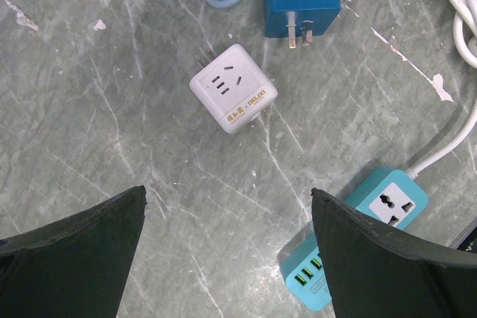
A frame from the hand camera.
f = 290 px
Input: Turning the picture a quarter turn clockwise, is the blue plug then below or above the teal power strip?
Output: above
Input: If the gripper needs to retreat from the teal power strip, does it go right or left from the camera's viewpoint?
Output: left
Input: After rotating the image 180 degrees, would the cube adapter be shown higher than the teal power strip?
Output: no
Input: From the camera's view, to which side is the blue plug displaced from the gripper, right or left?
Output: right
